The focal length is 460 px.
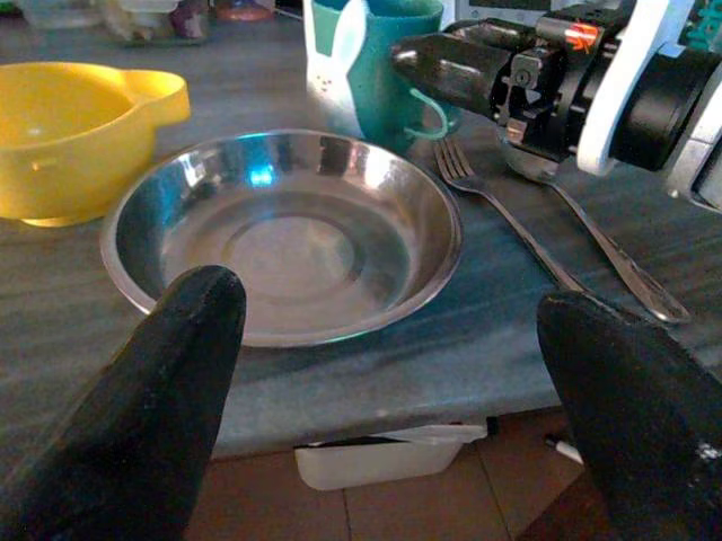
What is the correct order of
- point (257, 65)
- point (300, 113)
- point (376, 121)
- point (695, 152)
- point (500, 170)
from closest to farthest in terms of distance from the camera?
point (695, 152)
point (376, 121)
point (500, 170)
point (300, 113)
point (257, 65)

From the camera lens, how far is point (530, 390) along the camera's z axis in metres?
0.186

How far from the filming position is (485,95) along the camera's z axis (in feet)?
0.616

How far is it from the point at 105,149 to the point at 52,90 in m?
0.085

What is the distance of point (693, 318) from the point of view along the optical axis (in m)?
0.220

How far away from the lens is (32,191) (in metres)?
0.200

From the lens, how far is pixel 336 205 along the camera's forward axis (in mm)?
255

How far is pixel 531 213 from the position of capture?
0.273 m

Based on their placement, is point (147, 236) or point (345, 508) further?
point (345, 508)

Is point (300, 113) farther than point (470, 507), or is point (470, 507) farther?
point (470, 507)

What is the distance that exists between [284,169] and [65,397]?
6.12 inches

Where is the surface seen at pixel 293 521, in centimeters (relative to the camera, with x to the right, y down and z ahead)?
(-12.2, 43.8, 78.8)

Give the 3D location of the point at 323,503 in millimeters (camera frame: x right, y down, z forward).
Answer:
(-73, 418, 812)

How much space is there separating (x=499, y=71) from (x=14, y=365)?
0.222 m

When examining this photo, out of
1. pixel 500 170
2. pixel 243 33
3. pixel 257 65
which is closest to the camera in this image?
pixel 500 170

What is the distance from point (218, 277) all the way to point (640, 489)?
0.079m

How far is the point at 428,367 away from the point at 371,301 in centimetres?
3.9

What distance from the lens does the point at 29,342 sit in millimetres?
184

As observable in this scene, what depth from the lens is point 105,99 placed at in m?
0.260

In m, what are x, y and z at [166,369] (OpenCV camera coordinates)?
(-0.028, 0.014, 0.064)

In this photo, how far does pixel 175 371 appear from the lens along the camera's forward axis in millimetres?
65

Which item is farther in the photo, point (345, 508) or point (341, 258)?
point (345, 508)
